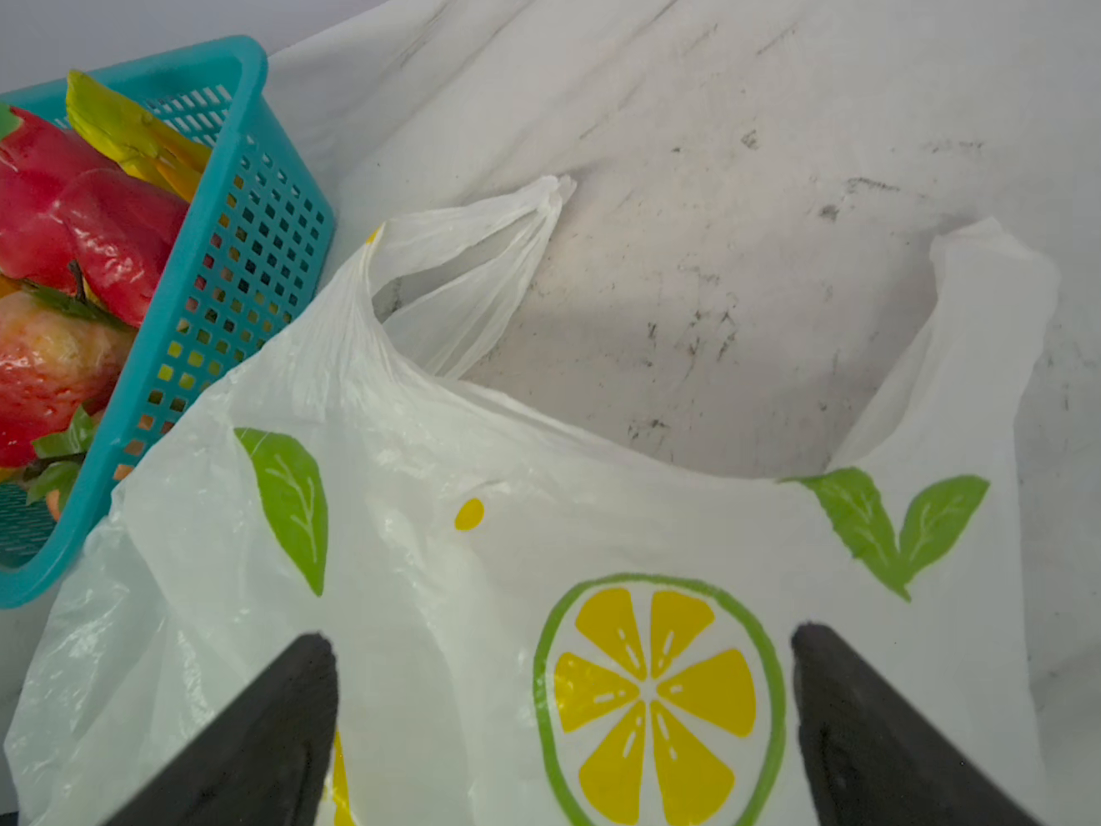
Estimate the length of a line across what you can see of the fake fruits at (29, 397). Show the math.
Actual span ≈ 7.3 cm
Opposite edges: (7, 467), (58, 311)
Span in pixels = √((58 − 7)² + (467 − 311)²) = 164 px
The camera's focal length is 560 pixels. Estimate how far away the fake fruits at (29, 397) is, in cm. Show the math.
Distance from the camera = focal length × actual span / span in pixels = 560 × 7.3 / 164 = 24.9 cm
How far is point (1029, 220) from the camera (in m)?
0.225
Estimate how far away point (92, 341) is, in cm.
25.3
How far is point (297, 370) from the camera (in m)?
0.218
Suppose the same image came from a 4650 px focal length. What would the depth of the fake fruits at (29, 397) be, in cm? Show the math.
Distance from the camera = focal length × actual span / span in pixels = 4650 × 7.3 / 164 = 207.0 cm
